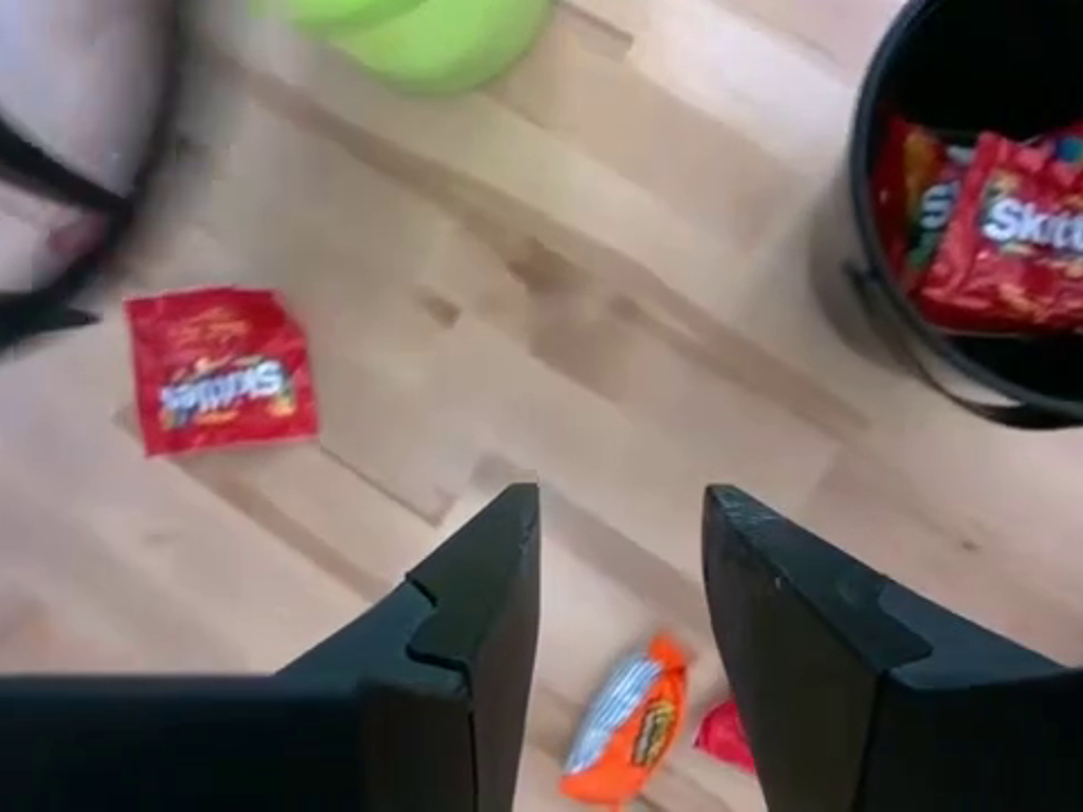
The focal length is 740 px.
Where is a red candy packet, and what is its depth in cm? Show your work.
Location: (219, 341)
Edges: (136, 377), (308, 356)
Size in pixels = √((308 − 136)² + (377 − 356)²) = 173 px
True size ≈ 8.2 cm
Depth = focal length × true size / size in pixels = 740 × 8.2 / 173 = 35.1 cm
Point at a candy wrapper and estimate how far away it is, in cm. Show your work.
Location: (626, 736)
Edges: (594, 701), (668, 749)
Size in pixels = √((668 − 594)² + (749 − 701)²) = 88 px
True size ≈ 3.7 cm
Depth = focal length × true size / size in pixels = 740 × 3.7 / 88 = 31.1 cm
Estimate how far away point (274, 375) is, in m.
0.327
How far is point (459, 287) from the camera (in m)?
0.330
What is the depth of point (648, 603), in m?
0.318
